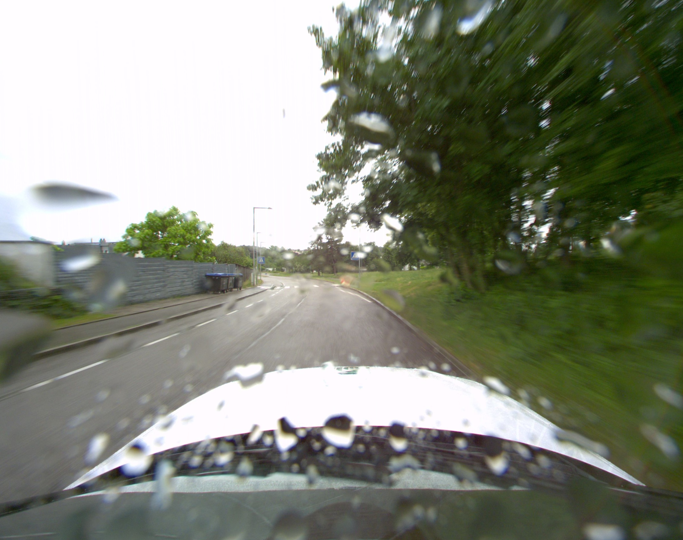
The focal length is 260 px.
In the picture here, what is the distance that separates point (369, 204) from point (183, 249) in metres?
17.6

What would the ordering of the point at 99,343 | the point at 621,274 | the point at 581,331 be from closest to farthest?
the point at 581,331
the point at 621,274
the point at 99,343

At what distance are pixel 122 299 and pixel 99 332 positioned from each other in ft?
16.6

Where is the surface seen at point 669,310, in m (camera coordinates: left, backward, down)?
(-4.15, -3.19, 0.51)

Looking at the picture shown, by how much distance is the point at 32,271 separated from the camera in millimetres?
7872

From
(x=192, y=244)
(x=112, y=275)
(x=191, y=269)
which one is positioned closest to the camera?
(x=112, y=275)

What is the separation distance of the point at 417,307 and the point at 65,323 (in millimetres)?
10384

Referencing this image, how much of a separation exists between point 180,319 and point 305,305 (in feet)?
15.2

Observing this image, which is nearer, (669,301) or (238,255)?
(669,301)

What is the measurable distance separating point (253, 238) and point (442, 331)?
24503 mm

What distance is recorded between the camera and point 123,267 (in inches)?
420

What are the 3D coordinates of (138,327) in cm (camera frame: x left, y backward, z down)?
(572, -739, 160)

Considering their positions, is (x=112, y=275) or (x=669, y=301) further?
(x=112, y=275)

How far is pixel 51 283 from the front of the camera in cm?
799

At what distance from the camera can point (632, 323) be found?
3.97m

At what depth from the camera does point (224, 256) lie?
3067 centimetres

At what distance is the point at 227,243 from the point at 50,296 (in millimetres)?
26955

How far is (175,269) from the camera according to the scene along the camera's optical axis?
1411 cm

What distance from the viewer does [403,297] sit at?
12996mm

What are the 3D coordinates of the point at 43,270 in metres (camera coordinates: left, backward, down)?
(8.95, -7.91, 0.00)

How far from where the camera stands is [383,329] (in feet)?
21.3

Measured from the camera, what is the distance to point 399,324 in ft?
23.2

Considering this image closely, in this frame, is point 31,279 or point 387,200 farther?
point 31,279
